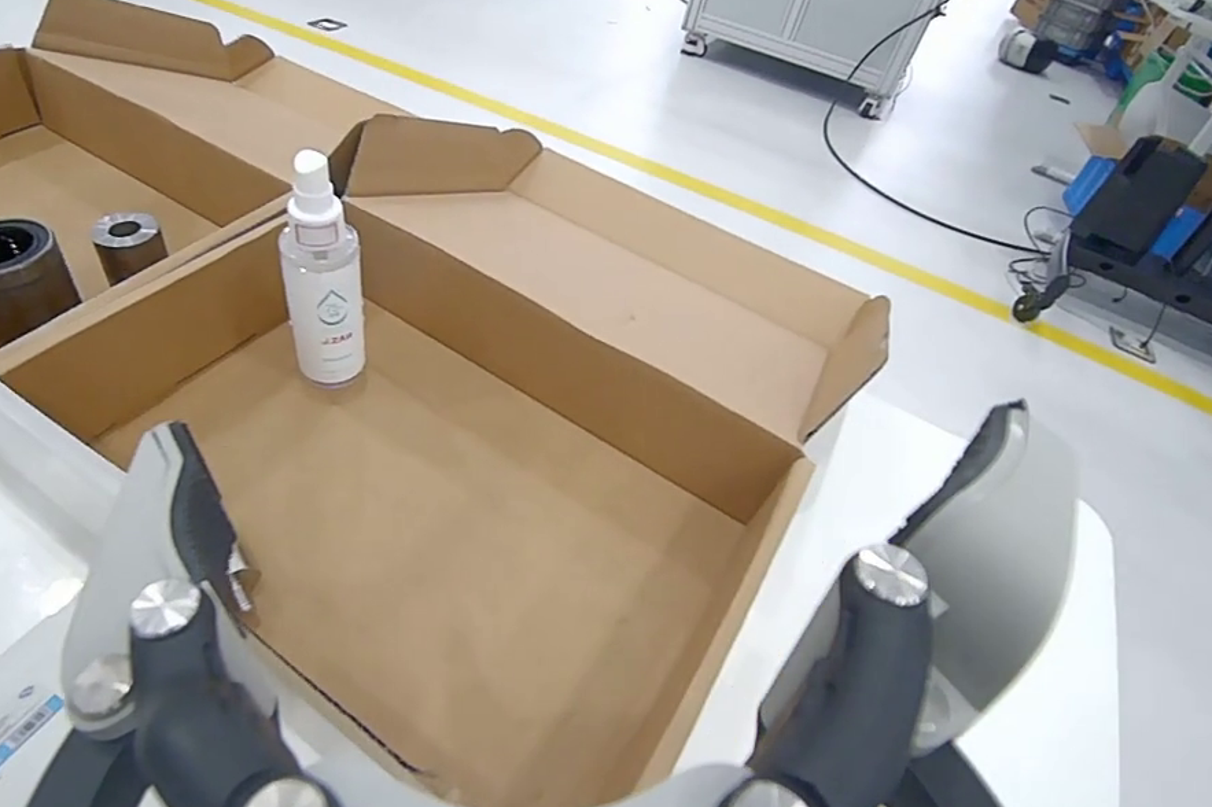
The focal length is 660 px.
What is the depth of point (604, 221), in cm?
58.2
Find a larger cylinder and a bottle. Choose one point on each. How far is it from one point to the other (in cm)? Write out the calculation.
Larger cylinder: at (11, 279), depth: about 33.4 cm
Bottle: at (323, 287), depth: about 34.6 cm
Gap in the image plane: about 16.2 cm
Depth gap = 34.6 - 33.4 = 1.2 cm
Distance = sqrt(gap in the image plane^2 + depth gap^2) = sqrt(16.2^2 + 1.2^2) = 16.2 cm
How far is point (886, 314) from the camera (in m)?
0.434
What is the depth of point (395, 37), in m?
2.440
